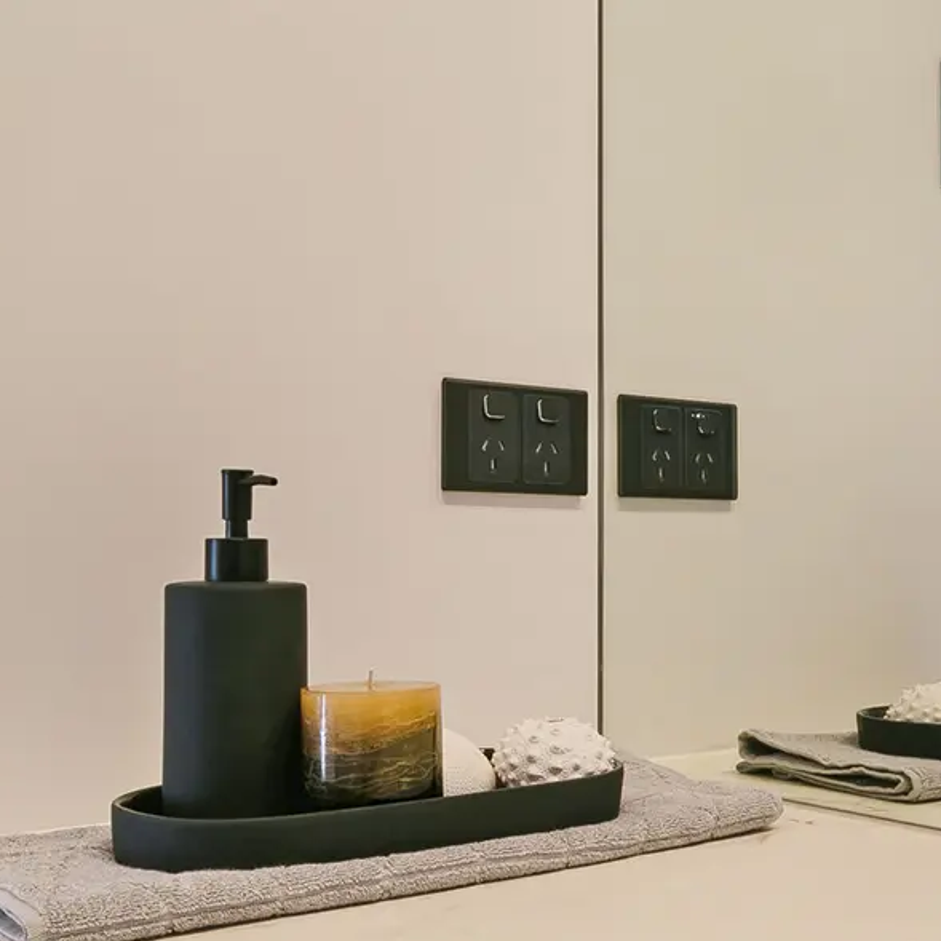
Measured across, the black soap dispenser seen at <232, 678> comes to 7.8 cm.
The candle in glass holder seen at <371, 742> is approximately 7.7 cm in width.
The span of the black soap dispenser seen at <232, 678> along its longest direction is 19.2 cm.
